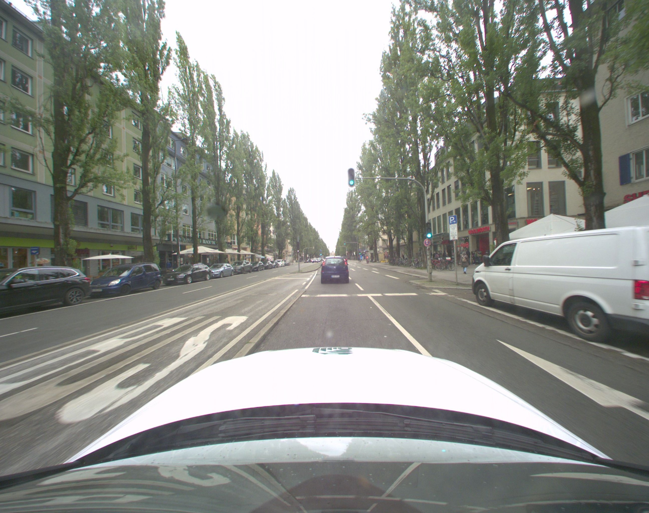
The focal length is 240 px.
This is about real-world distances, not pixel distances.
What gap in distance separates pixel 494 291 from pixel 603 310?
2.76m

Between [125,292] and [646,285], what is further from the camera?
[125,292]

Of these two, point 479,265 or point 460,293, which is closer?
point 479,265

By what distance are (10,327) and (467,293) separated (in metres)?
14.6

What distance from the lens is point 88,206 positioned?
861 inches

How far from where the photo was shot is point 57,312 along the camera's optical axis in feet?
29.0

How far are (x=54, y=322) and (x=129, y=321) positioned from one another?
2.44 metres

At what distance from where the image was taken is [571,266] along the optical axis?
4572 millimetres

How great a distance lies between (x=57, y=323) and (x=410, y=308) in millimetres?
9982

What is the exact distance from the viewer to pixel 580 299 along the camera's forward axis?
4.67 meters

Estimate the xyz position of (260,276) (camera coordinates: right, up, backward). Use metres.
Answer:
(-6.46, -2.02, -22.86)

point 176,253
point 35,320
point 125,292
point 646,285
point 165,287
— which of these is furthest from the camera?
point 176,253

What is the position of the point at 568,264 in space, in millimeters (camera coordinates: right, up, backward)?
(4571, -175, -4643)

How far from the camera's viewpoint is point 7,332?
6071 millimetres

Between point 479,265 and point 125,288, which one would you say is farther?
point 125,288

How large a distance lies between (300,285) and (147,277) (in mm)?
9385

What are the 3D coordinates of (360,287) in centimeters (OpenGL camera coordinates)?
(158, -158, -1200)

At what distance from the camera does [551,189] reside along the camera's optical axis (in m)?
23.3

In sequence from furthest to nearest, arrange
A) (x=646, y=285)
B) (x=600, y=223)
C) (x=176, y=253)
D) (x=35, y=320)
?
(x=176, y=253), (x=600, y=223), (x=35, y=320), (x=646, y=285)

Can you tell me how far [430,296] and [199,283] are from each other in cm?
1712

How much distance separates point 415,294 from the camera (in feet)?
31.2

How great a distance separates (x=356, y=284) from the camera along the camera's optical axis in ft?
43.7

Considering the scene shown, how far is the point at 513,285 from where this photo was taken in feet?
19.7
